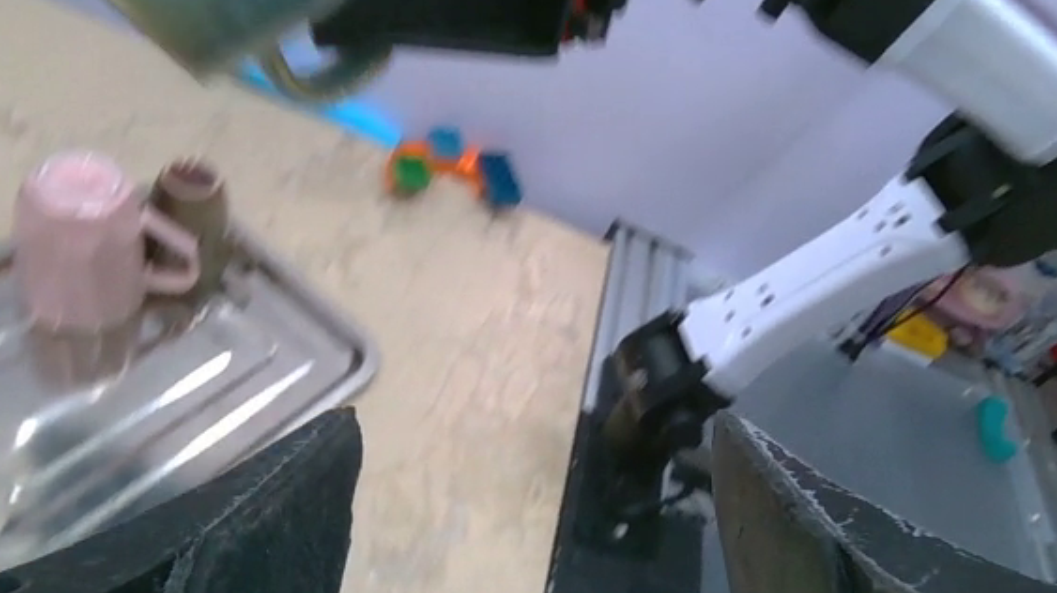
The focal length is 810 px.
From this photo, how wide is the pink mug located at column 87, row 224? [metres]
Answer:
0.106 m
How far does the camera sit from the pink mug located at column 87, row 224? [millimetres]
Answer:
527 mm
